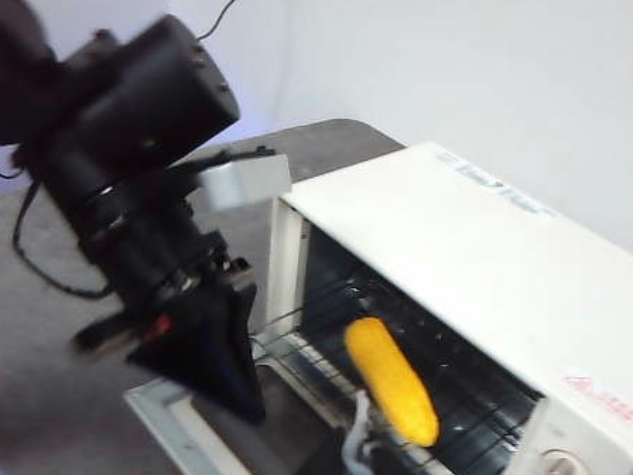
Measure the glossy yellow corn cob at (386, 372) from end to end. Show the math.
Real size ≈ 12.7 cm
Opposite edges: (353, 321), (431, 442)
Apparent size = √((431 - 353)² + (442 - 321)²) = 144 px
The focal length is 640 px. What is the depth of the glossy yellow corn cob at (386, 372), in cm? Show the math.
Depth = focal length · real size / apparent size = 640 · 12.7 / 144 = 56.4 cm
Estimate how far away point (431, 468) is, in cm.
55.7
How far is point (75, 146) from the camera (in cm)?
34.5
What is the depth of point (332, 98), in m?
1.228
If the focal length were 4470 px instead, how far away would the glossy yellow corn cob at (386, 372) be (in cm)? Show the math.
Depth = focal length · real size / apparent size = 4470 · 12.7 / 144 = 394.2 cm
